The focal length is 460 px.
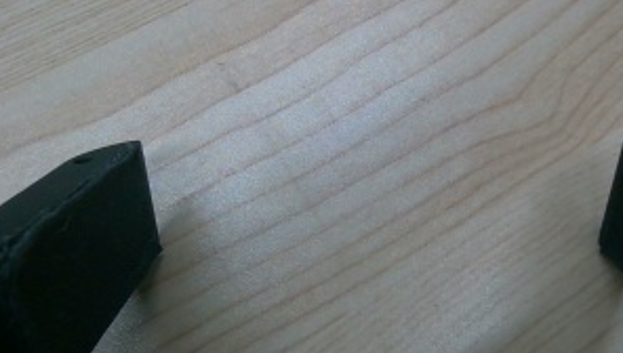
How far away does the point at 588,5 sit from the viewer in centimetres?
11.8

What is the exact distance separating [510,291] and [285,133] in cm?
6.1

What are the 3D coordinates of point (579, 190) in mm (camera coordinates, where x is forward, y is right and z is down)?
(99, 61, 3)

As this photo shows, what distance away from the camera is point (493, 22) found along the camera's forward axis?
11.8cm

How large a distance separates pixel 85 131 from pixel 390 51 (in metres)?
0.08

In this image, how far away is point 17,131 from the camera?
11.3 cm

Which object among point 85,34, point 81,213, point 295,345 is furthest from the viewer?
point 85,34

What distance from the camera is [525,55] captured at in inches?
4.46

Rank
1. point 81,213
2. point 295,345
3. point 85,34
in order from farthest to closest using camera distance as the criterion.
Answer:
point 85,34 > point 295,345 > point 81,213

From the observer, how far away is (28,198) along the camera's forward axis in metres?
0.07

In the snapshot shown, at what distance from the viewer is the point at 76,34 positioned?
0.12 meters

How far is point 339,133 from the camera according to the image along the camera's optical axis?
10.8cm

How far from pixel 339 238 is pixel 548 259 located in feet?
0.15

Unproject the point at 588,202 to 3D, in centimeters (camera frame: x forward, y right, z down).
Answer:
(9.8, 6.2, 0.6)

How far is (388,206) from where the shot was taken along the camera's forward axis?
10.1 cm

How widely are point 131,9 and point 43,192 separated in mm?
73

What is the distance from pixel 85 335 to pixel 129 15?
8.8 cm

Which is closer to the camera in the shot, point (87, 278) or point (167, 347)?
point (87, 278)

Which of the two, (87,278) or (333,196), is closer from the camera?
(87,278)

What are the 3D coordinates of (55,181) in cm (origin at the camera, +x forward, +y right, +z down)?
(7.2, -3.8, 0.1)

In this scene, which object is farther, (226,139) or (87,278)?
(226,139)

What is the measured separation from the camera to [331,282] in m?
0.10

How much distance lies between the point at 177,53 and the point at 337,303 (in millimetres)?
74
